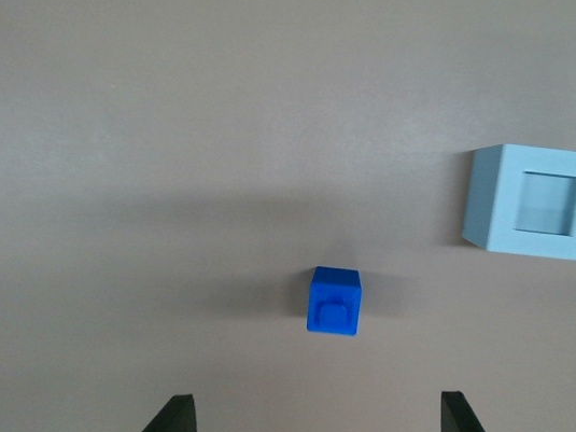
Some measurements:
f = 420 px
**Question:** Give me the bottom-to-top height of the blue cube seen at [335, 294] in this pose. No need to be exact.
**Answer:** 8 centimeters

